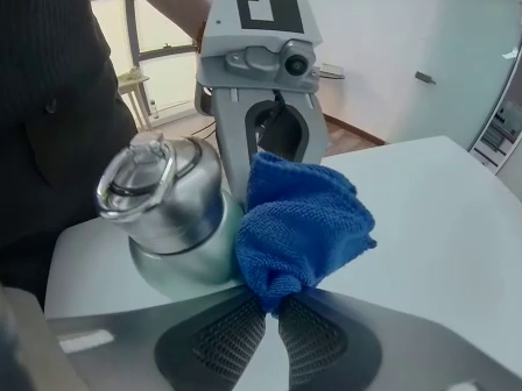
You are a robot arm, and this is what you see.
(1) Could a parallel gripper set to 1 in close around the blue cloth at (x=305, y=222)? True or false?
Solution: false
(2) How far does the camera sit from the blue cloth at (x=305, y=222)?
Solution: Looks like 95 mm.
